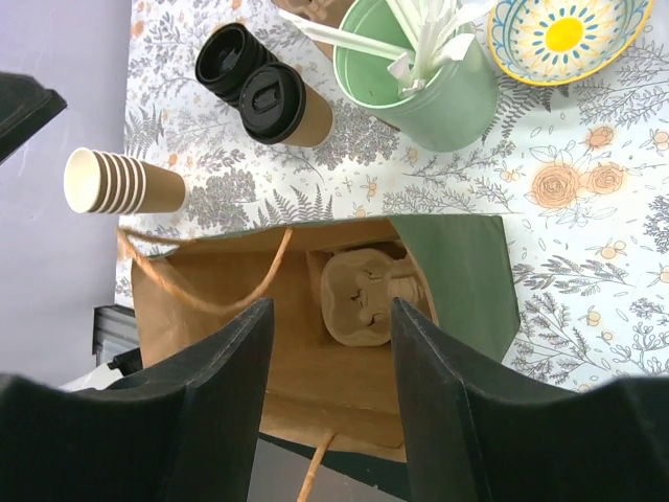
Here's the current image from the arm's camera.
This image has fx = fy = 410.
Gripper stays still; the patterned bowl seen at (563, 31) moves. Left or right in the image to align? Return JSON.
=> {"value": "left"}
If the goal is alignment with the pulp carrier, is the correct sideways move for the gripper right or left? Return JSON.
=> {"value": "right"}
moving the gripper 100 mm forward: do the fingertips end up past the pulp carrier? Return JSON.
=> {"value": false}
Does the patterned bowl seen at (563, 31) need to move down or up in the image so that it reaches the pulp carrier? Return JSON.
=> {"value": "down"}
